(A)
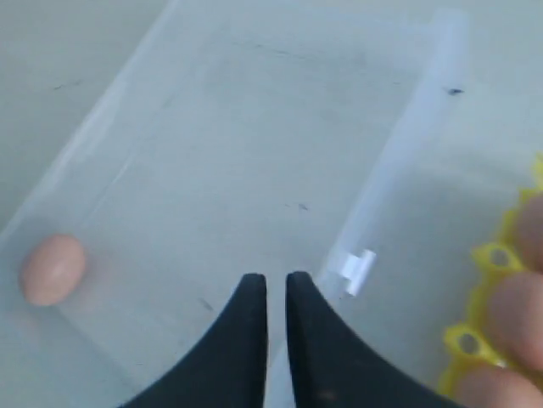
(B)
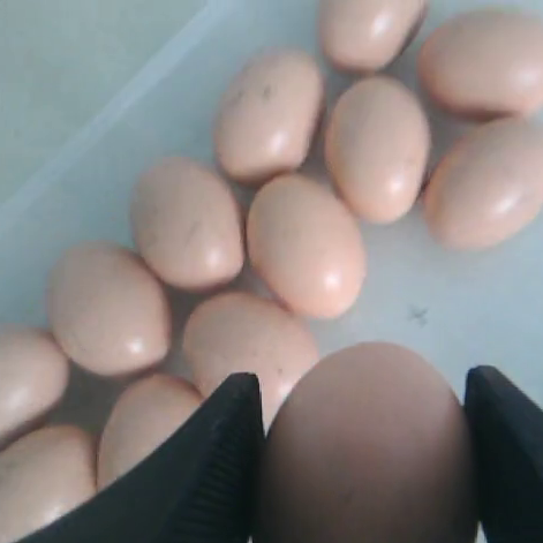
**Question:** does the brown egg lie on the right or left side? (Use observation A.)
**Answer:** left

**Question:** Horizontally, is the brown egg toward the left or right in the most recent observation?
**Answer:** right

